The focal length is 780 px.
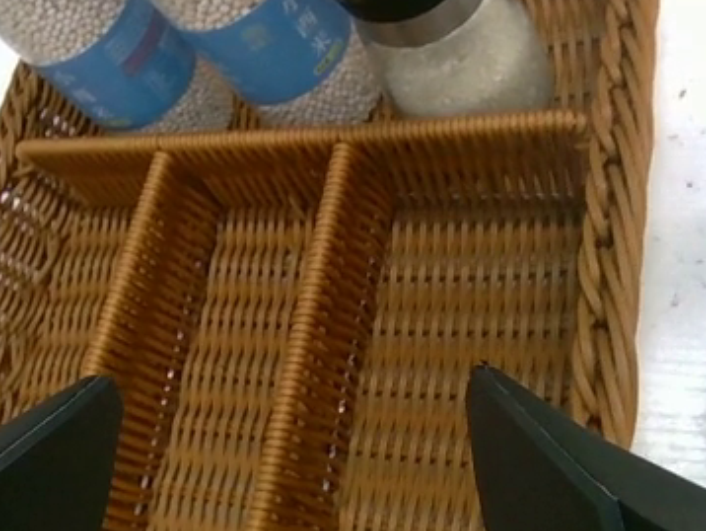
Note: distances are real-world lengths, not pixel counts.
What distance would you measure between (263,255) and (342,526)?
124 mm

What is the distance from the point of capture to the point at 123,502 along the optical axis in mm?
302

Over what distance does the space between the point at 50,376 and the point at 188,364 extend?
0.078 metres

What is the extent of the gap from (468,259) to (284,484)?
113 millimetres

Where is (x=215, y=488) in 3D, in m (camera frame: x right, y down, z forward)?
(-0.055, 0.089, 0.306)

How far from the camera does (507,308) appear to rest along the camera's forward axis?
11.41 inches

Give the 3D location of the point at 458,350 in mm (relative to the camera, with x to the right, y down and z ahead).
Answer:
(39, 32, 291)

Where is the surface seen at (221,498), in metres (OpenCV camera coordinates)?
(-0.052, 0.092, 0.303)

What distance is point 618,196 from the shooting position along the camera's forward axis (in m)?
0.233

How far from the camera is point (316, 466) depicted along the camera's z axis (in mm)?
268

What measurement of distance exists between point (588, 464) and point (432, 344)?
0.656 ft

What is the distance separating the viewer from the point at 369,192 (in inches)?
11.83

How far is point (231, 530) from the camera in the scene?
0.296 meters

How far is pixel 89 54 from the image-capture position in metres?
0.307

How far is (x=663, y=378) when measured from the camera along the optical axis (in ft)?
0.876

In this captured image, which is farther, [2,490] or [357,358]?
[357,358]

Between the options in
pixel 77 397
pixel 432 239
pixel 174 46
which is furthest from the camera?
pixel 174 46

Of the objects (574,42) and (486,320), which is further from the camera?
(574,42)

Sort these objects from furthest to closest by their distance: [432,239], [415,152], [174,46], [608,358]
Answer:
[174,46] > [432,239] > [415,152] > [608,358]

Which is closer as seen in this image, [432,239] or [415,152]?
[415,152]

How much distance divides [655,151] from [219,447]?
0.207 meters

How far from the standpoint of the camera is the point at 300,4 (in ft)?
0.929

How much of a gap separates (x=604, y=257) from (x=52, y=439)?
6.67 inches
